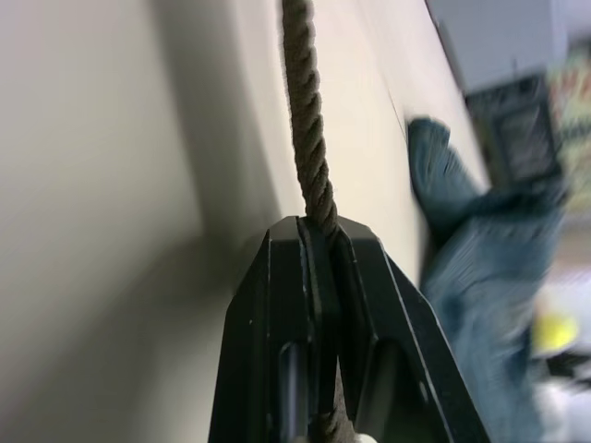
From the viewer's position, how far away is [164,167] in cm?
8.1

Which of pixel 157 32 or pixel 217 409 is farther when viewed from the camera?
pixel 157 32

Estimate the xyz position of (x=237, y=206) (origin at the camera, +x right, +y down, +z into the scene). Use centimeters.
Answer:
(-1.5, -0.4, 9.7)

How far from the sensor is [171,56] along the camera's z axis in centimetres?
8.8

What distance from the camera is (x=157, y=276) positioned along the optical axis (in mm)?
74

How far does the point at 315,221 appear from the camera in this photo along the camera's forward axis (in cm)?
8.0

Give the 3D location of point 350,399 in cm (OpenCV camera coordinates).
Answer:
(1.0, 3.2, 6.4)

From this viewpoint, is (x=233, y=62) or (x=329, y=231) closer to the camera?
(x=329, y=231)

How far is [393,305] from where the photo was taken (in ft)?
0.202

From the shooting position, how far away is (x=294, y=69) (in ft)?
0.237

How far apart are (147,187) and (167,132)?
15 millimetres

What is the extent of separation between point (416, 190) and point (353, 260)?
0.728 feet

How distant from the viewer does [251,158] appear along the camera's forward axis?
105mm

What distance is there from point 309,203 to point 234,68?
5.2 centimetres

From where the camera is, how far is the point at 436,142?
0.271 metres

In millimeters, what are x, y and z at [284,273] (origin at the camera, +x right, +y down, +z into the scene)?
(-2, 9, 65)

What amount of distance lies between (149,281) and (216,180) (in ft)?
0.103

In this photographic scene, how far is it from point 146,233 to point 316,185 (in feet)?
0.120

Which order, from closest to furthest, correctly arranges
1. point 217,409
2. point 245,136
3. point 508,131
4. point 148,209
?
1. point 217,409
2. point 148,209
3. point 245,136
4. point 508,131

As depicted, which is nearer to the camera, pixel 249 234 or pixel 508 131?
pixel 249 234

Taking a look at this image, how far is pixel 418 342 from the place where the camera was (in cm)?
5.8

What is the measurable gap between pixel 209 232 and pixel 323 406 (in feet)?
0.151

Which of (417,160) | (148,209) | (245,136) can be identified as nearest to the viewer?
(148,209)
